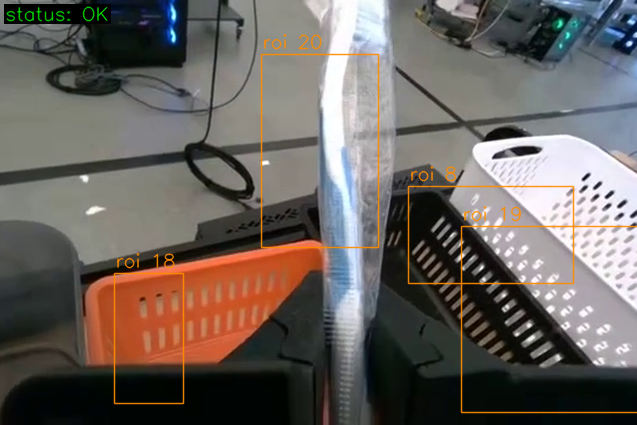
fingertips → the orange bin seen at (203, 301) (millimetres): 100
